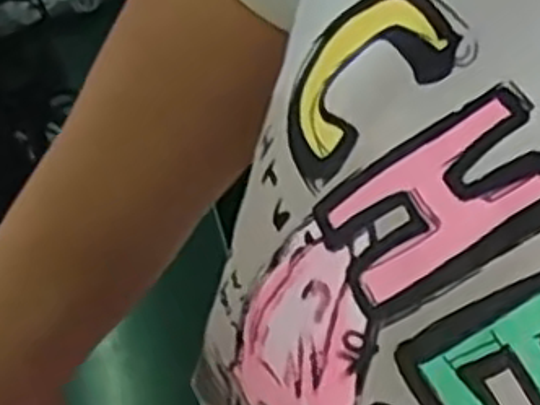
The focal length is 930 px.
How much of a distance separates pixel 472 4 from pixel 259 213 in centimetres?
7.8

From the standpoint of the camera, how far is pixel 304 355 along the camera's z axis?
23.0 cm

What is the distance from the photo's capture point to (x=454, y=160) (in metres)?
0.21

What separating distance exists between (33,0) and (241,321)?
0.59m

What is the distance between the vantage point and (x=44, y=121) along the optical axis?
751 millimetres

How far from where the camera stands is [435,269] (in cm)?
21.1

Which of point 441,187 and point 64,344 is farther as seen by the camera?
point 64,344

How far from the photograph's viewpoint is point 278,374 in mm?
243

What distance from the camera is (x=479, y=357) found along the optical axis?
20.7 cm

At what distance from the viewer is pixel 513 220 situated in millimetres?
205

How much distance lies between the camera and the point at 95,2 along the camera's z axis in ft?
2.65

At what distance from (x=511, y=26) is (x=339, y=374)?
0.09 meters

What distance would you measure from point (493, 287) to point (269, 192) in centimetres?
6.3

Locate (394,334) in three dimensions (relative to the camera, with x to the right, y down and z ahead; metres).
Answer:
(0.027, 0.029, 0.213)

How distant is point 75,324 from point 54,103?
1.544ft

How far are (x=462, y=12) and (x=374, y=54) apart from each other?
0.02m

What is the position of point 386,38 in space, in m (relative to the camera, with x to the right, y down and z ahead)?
(0.026, -0.038, 0.216)

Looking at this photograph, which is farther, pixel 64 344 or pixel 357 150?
pixel 64 344

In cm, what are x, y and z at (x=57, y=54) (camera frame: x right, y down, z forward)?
(-18.5, -12.9, 78.8)

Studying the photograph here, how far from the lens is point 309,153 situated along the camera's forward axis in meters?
0.23

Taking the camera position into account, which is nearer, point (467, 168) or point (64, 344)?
point (467, 168)
